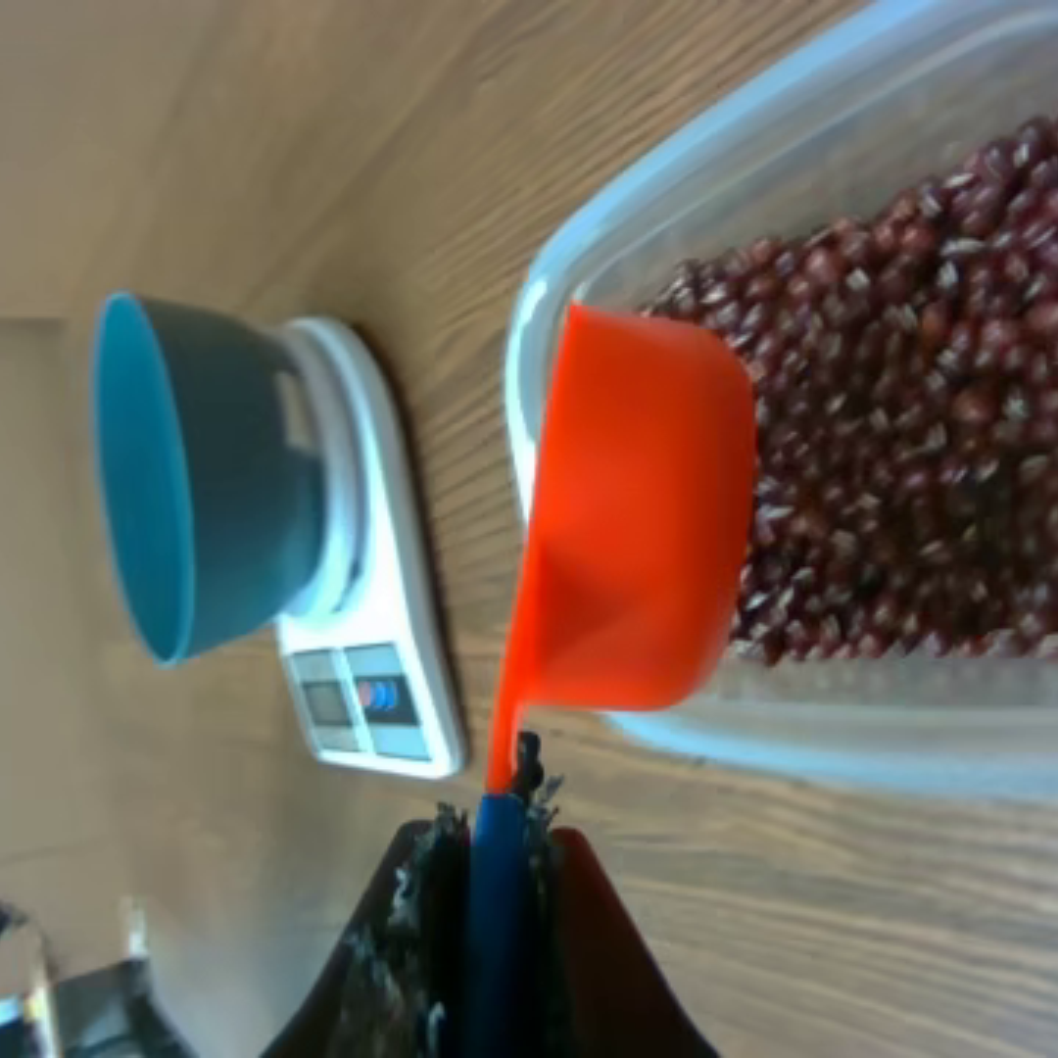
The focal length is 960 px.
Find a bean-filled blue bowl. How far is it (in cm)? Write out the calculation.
Location: (207, 471)
Opposite edges: (176, 303), (239, 635)
Size in the image = √((239 - 176)² + (635 - 303)²) = 338 px
Actual size ≈ 14.0 cm
Distance from the camera = focal length · actual size / size in the image = 960 · 14.0 / 338 = 39.8 cm
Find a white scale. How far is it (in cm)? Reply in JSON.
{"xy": [362, 648], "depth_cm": 44.4}
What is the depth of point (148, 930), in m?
1.087
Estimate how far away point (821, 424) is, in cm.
19.7
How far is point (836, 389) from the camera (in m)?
0.195
